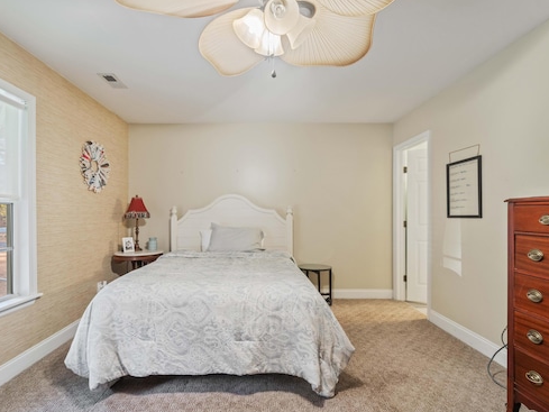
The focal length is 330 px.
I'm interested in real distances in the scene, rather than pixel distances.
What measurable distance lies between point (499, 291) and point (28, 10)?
376cm

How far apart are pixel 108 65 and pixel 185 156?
1845 millimetres

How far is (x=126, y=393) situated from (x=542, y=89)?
3354 millimetres

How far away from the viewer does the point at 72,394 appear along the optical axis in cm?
198

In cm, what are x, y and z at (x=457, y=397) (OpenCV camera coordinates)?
(113, 119, 207)

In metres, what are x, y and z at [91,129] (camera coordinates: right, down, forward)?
(-1.94, -0.81, 3.36)

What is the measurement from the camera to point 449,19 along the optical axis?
6.96ft

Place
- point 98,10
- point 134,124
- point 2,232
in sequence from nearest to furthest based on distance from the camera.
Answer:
point 98,10 → point 2,232 → point 134,124

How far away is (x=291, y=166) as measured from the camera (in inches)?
176

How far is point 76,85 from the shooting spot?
10.0ft

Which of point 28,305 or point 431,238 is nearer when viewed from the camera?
point 28,305

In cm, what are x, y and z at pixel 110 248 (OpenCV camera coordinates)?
(-197, 51, 380)

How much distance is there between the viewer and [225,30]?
1.50m

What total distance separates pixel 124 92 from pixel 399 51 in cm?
255

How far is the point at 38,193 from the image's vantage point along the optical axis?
8.25 feet

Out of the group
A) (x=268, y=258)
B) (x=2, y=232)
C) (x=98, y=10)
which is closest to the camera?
(x=98, y=10)

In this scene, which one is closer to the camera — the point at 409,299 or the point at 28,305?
the point at 28,305

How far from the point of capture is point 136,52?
7.92 ft

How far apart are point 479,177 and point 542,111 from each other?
689 millimetres

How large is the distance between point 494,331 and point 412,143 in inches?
86.0

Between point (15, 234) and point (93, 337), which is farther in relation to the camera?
point (15, 234)

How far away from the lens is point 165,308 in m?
2.03

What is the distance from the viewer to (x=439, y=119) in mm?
3406
